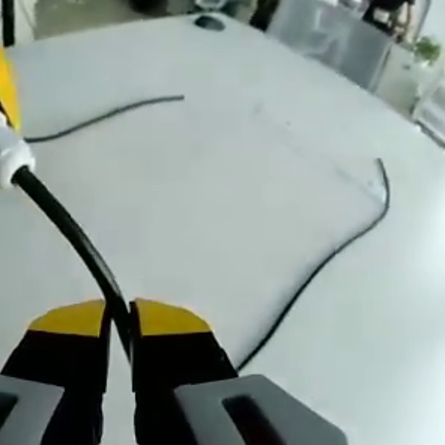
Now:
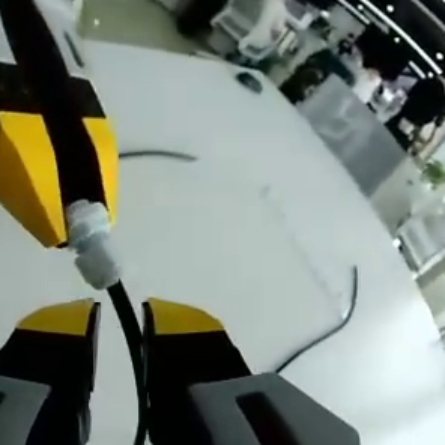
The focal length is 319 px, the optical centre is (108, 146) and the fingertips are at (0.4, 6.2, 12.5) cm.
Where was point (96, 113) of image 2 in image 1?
out of view
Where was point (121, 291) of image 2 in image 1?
[42, 190]
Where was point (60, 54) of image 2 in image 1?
out of view
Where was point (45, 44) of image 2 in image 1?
out of view
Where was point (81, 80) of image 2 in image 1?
out of view
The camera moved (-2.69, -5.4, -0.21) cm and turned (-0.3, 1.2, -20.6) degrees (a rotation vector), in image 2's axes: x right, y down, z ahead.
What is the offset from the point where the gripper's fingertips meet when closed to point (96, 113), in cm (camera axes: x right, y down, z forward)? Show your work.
Match in image 1: out of view, so can't triangulate
Depth by eye ≈ 13.7 cm
Right of the camera = (x − centre x) × depth ÷ focal length = (96 − 108) × 13.7 ÷ 319 = -0.5 cm
Down from the camera = (y − centre y) × depth ÷ focal length = (113 − 146) × 13.7 ÷ 319 = -1.4 cm
Offset = (right, down, depth) − fingertips = (-0.5, -1.4, 13.7) − (0.4, 6.2, 12.5) = (-0.9, -7.6, 1.2) cm
Between the fingers? no
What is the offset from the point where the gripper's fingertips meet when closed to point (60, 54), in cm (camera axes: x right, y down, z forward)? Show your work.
Match in image 1: out of view, so can't triangulate
Depth by eye ≈ 13.6 cm
Right of the camera ≈ -2.1 cm
Down from the camera ≈ -4.1 cm
Offset = (right, down, depth) − fingertips = (-2.1, -4.1, 13.6) − (0.4, 6.2, 12.5) = (-2.5, -10.3, 1.1) cm
Between the fingers? no
